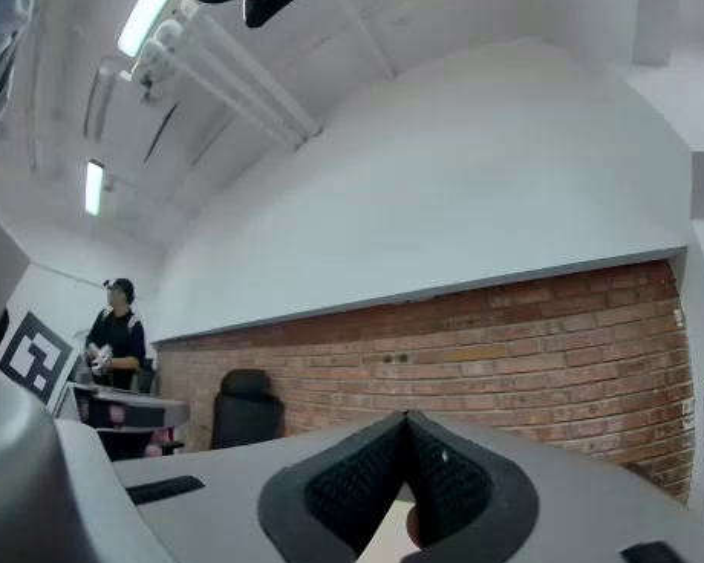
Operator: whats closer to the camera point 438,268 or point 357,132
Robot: point 438,268
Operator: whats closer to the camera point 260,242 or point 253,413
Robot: point 253,413
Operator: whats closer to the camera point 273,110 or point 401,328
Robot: point 401,328
